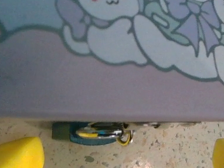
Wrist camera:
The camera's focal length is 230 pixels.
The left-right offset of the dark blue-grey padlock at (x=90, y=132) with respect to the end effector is 15mm to the left.
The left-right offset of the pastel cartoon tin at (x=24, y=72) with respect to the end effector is 15mm to the left.
